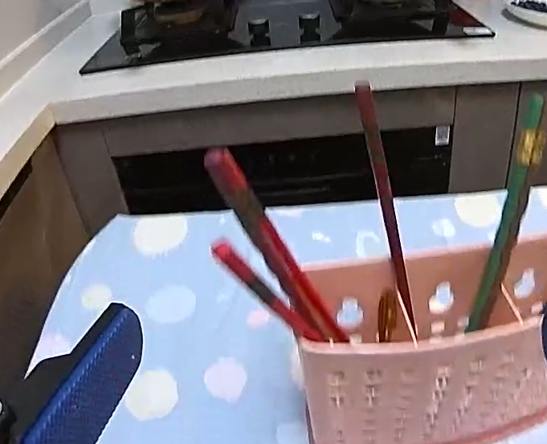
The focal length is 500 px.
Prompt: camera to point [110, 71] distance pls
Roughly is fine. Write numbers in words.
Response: eighty-one centimetres

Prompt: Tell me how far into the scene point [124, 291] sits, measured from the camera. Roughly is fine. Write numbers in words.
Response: forty-seven centimetres

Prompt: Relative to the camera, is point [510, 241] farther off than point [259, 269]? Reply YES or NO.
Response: NO

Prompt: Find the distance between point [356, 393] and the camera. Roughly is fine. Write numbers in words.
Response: twenty-five centimetres

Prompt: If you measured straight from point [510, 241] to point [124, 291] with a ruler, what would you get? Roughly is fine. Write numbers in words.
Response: thirty-five centimetres

